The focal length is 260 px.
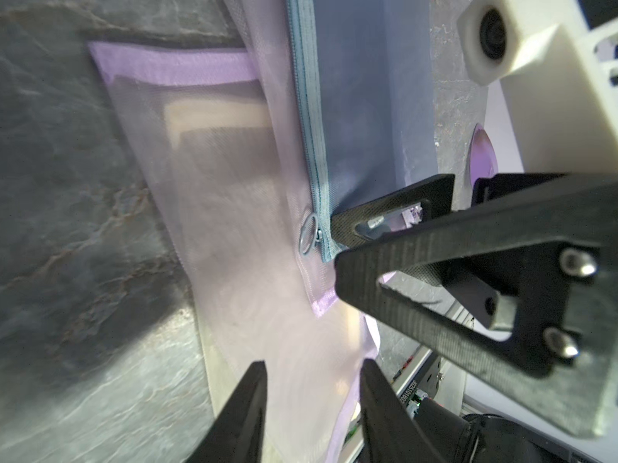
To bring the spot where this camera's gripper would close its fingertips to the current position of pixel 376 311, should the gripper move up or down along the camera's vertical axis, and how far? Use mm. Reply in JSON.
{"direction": "up", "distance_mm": 23}

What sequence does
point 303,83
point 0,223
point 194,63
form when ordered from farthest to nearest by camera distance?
point 303,83
point 194,63
point 0,223

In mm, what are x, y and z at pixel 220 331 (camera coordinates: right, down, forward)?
(-44, 46, 128)

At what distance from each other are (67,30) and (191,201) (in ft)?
0.19

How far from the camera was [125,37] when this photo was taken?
0.274ft

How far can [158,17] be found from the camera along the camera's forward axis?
0.289 ft

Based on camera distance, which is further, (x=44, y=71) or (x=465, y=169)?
(x=465, y=169)

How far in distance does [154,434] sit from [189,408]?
16 mm

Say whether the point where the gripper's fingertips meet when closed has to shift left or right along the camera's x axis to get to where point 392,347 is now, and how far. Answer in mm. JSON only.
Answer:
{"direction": "right", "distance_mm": 91}

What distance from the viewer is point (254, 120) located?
0.12m

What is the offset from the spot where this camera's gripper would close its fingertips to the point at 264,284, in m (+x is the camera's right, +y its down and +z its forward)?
(-0.023, -0.022, 0.046)

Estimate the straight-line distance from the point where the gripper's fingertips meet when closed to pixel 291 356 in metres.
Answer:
0.07

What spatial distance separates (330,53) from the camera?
0.459 feet

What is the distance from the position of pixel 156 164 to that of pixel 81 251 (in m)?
0.04

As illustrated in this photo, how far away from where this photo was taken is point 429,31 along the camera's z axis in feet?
0.74

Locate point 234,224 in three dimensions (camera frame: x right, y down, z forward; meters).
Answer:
(-0.035, -0.003, 0.123)

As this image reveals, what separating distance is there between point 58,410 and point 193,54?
0.13 m

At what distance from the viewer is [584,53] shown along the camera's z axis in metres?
0.07

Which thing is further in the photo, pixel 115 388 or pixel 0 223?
pixel 115 388

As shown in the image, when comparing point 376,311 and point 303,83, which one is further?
point 303,83

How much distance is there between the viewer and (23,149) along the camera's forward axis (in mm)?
73

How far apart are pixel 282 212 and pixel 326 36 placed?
9.0cm

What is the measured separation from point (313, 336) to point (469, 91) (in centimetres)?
33.9

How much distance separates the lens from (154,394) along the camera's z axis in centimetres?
11.1

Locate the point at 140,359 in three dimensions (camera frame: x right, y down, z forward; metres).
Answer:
(-0.068, 0.048, 0.104)

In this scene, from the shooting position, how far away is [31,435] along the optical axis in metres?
0.09

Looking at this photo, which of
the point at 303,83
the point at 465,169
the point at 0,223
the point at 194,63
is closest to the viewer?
the point at 0,223
